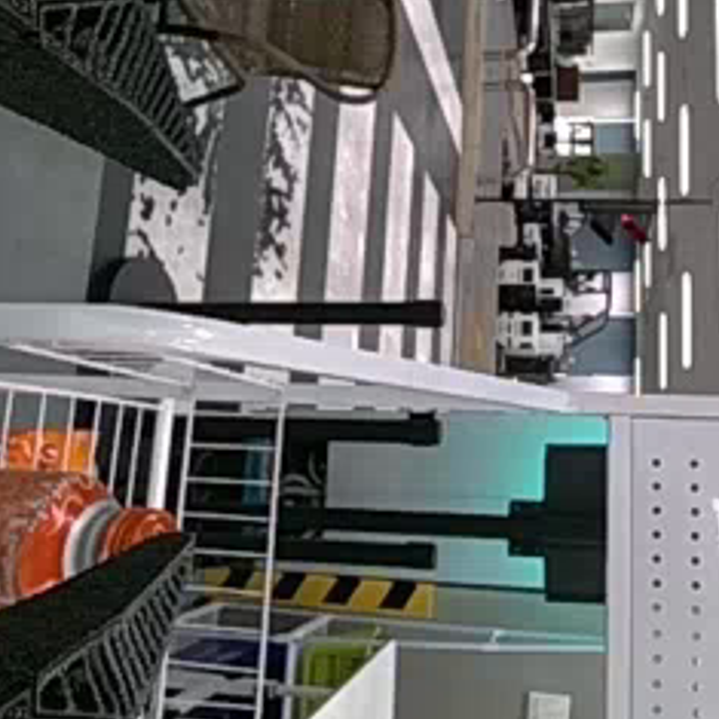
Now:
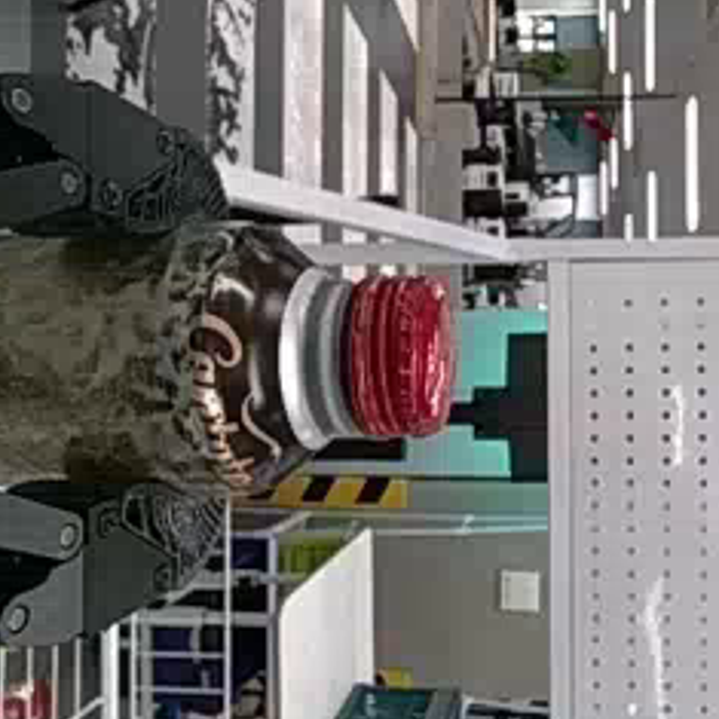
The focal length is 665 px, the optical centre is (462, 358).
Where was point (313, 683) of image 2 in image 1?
out of view
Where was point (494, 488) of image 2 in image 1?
[525, 602]
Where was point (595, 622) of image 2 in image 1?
out of view
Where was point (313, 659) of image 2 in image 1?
out of view
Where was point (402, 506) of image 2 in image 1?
[427, 615]
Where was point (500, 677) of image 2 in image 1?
out of view
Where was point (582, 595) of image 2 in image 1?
out of view
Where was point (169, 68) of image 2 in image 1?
[228, 171]
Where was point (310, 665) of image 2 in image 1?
out of view
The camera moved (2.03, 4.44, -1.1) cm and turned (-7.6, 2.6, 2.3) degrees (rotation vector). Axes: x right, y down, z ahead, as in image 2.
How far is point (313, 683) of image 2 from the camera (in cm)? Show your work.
Same point in image 1: out of view, so can't triangulate
Depth: about 127.7 cm
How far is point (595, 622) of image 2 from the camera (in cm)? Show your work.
Same point in image 1: out of view, so can't triangulate
Depth: about 47.2 cm
